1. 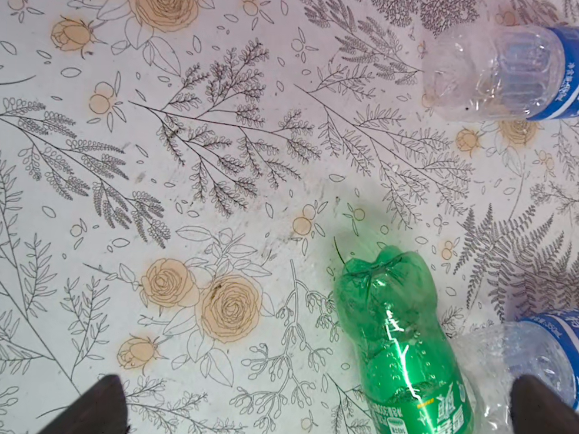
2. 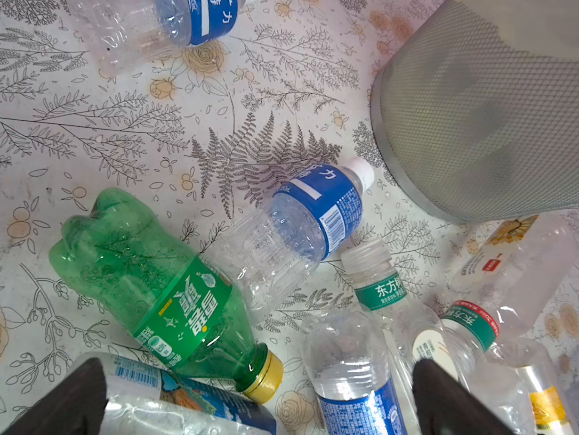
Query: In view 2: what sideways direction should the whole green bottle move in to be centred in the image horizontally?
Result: right
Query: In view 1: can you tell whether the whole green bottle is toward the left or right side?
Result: right
